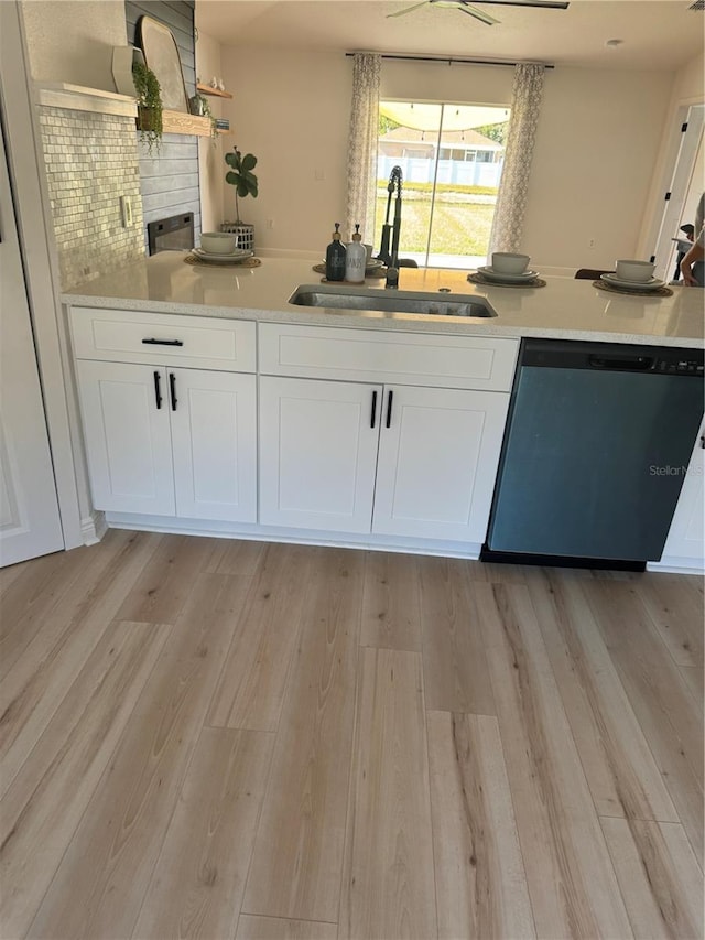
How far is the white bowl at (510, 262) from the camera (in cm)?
262.7
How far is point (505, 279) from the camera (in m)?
2.609
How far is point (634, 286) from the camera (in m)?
2.564
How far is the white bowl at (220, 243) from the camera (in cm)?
264.3
